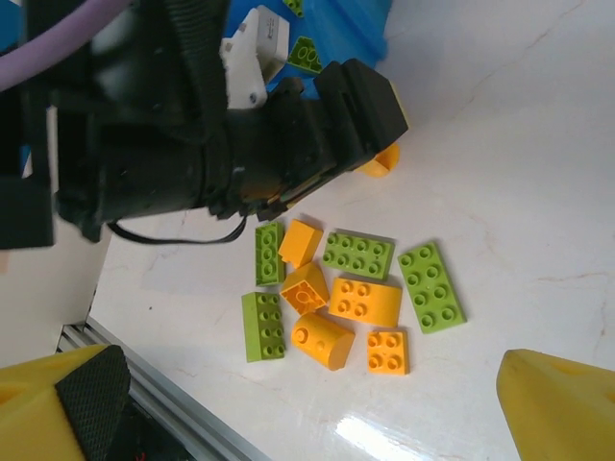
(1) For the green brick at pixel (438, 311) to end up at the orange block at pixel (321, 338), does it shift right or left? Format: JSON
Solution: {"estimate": "left"}
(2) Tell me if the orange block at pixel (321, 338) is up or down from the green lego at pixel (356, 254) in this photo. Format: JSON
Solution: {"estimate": "down"}
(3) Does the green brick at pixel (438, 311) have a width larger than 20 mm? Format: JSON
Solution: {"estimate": true}
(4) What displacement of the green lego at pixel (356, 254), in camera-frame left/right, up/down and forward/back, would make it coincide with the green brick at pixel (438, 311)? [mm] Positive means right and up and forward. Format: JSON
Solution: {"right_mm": 54, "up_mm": -38, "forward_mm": -53}
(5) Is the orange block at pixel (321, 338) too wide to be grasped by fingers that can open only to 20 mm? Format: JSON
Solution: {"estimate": true}
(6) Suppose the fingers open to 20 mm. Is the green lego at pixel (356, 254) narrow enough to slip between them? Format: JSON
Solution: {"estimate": false}
